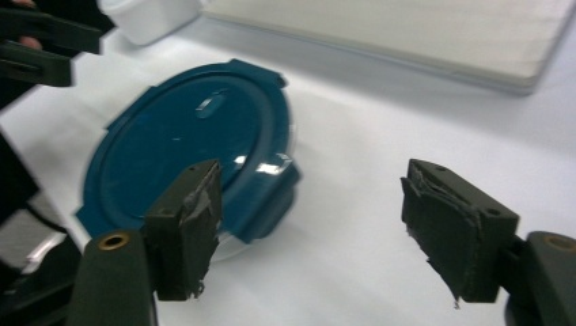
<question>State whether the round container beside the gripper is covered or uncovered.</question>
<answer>The round container is covered by its lid.</answer>
<question>Give the depth of the spot located at <184, 143> relative to the camera. A rough figure will do. Don't use digits.</question>
<answer>one hundred ninety-one millimetres</answer>
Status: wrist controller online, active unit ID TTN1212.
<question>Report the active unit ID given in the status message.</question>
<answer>The active unit ID is TTN1212.</answer>
<question>Let me know the depth of the spot at pixel <188, 284>. A rough figure will do. Don't use digits.</question>
<answer>seventy-four millimetres</answer>
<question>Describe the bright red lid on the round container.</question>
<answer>The lid on the round container is dark teal blue, not red.</answer>
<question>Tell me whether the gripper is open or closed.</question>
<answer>The gripper is open, with a wide gap between its fingers.</answer>
<question>From the camera, how far is the spot at pixel <45, 71>? A rough figure will do. Don't use digits.</question>
<answer>two hundred fourteen millimetres</answer>
